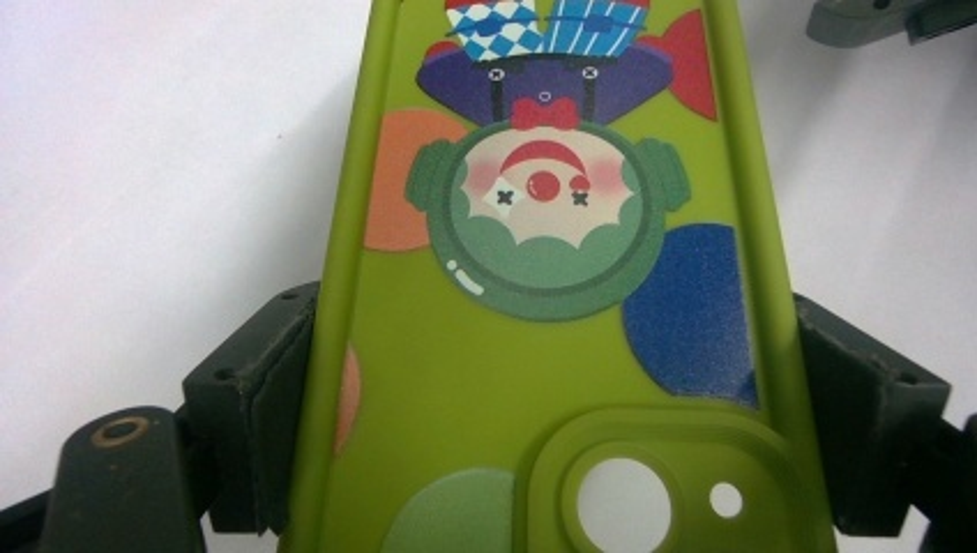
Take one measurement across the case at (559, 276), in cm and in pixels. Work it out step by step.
Real size ~ 6.9 cm
Opposite edges: (323, 276), (786, 276)
Apparent size = 786 - 323 = 463 px
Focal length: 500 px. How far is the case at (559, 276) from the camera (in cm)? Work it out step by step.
Depth = focal length * real size / apparent size = 500 * 6.9 / 463 = 7.5 cm
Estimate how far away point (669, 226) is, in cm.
7.6
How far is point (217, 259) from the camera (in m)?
0.151
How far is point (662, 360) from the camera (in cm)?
7.1
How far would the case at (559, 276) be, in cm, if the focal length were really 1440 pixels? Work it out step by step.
Depth = focal length * real size / apparent size = 1440 * 6.9 / 463 = 21.5 cm
